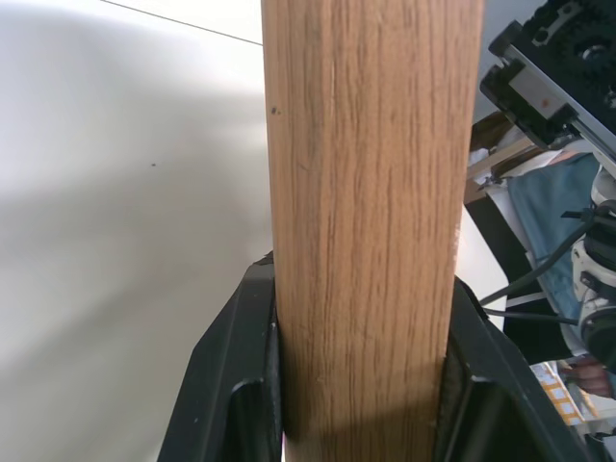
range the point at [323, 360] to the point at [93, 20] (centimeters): 29.4
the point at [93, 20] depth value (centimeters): 25.5
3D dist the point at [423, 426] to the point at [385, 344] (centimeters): 1.8
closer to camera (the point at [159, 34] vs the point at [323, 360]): point at [323, 360]
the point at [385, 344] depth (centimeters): 6.2
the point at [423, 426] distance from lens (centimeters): 6.7
